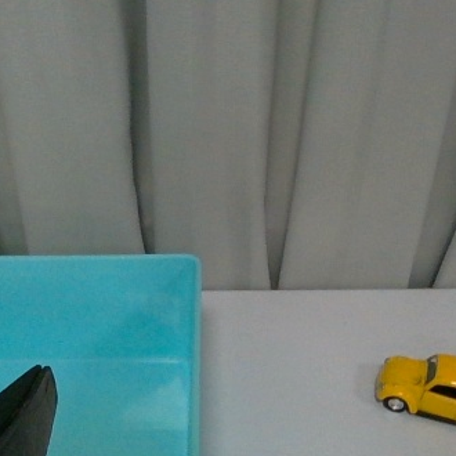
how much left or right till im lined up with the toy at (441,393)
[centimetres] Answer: right 15.8 cm
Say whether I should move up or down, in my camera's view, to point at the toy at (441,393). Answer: down
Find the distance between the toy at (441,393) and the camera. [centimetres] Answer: about 40.9 cm
